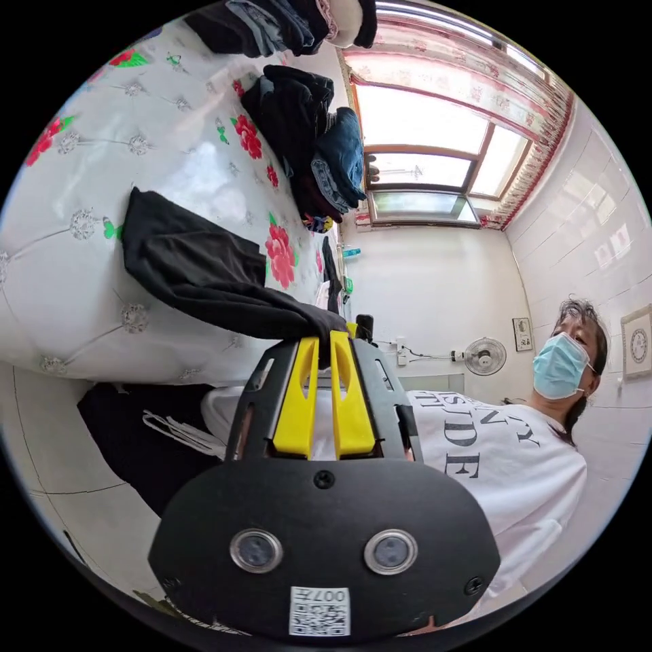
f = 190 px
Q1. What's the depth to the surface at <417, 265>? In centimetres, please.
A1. 197.5 centimetres

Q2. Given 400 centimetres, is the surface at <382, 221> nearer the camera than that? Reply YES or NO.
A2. YES

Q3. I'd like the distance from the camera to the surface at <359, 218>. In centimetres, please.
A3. 205.9 centimetres

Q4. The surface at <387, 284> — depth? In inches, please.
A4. 80.2 inches

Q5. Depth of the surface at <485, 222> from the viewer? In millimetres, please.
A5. 1744 millimetres

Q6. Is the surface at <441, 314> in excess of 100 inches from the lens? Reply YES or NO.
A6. NO

